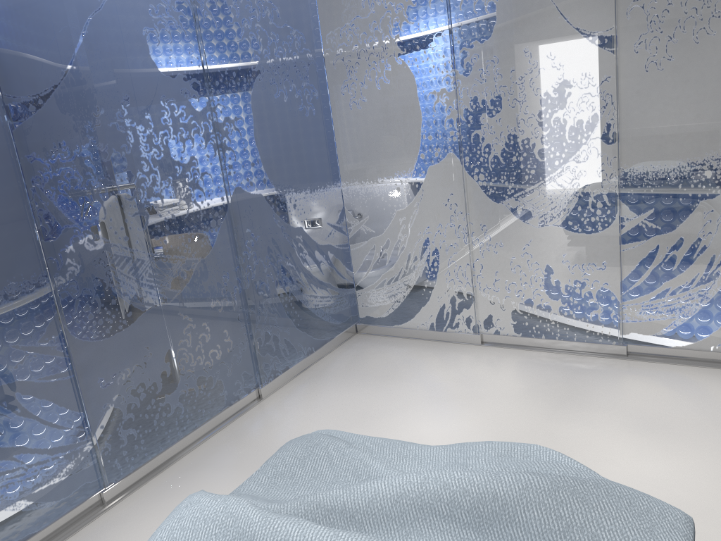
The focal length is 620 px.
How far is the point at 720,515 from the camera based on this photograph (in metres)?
2.23

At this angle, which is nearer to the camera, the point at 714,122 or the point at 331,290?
the point at 714,122

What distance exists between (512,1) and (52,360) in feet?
9.28

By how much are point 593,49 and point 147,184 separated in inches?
90.7

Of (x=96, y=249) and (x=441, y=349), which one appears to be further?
(x=441, y=349)

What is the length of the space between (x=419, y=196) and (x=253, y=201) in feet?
3.42

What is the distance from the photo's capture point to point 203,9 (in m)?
3.13

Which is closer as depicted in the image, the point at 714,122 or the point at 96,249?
the point at 96,249

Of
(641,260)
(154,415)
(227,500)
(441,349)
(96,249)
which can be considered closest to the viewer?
(227,500)

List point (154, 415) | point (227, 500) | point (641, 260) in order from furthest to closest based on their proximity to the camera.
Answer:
1. point (641, 260)
2. point (154, 415)
3. point (227, 500)

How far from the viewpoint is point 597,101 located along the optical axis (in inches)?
127

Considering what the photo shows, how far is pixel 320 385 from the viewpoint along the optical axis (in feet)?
12.1

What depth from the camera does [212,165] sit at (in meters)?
3.25

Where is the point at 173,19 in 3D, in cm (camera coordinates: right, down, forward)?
(-90, -121, 300)

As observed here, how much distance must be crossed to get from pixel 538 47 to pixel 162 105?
6.40 ft

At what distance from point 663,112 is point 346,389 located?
7.28 feet

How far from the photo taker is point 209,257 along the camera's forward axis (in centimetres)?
325

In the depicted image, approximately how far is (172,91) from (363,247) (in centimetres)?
167

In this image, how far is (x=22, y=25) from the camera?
2386 mm

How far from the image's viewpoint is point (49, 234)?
250 cm

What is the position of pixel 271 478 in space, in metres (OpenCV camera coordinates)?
(-0.28, 0.66, 1.97)

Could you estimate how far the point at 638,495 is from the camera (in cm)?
158

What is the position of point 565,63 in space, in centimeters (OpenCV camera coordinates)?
(107, -108, 325)
